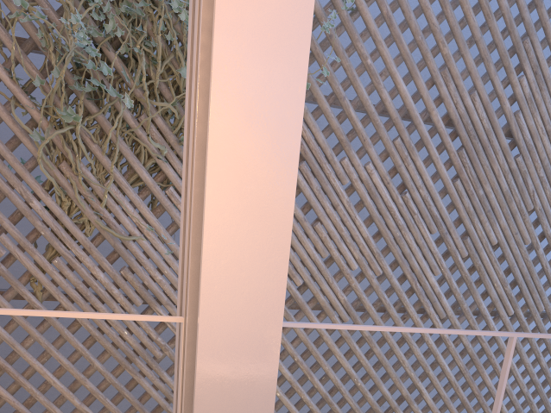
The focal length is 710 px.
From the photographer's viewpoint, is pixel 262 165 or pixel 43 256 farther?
pixel 43 256

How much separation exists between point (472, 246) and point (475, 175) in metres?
0.29

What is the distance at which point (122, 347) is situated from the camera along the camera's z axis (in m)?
2.74

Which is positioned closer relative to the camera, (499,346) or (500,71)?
(499,346)

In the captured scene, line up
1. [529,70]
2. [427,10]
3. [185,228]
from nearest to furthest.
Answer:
1. [185,228]
2. [427,10]
3. [529,70]

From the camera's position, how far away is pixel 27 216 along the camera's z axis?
2604mm

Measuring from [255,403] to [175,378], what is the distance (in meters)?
0.18

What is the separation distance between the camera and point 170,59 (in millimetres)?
2802

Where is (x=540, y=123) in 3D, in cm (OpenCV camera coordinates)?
(117, -33, 356)

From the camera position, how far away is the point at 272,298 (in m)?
1.25

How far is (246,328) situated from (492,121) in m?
2.47

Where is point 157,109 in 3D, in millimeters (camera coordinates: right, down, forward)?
(-409, -306, 2831)

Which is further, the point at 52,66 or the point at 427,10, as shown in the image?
the point at 427,10

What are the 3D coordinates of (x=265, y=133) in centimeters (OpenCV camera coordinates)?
(-2, -10, 124)

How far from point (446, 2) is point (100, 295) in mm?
1750

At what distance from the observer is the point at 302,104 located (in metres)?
1.26

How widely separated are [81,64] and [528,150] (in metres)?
1.96

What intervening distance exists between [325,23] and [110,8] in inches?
30.7

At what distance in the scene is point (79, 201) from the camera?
2660 mm

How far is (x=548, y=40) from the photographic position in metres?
3.55

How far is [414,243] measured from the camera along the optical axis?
3.31 m

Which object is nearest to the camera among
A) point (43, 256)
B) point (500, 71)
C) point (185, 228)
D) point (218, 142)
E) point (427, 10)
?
point (218, 142)

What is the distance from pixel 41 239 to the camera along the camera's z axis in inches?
157
